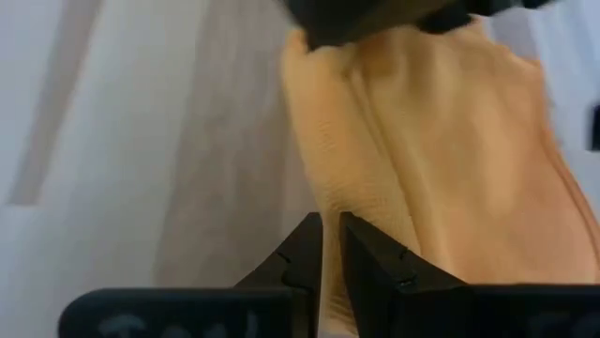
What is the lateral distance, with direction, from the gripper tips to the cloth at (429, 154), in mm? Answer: 51 mm right, approximately.
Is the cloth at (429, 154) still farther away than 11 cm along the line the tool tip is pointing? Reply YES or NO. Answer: NO
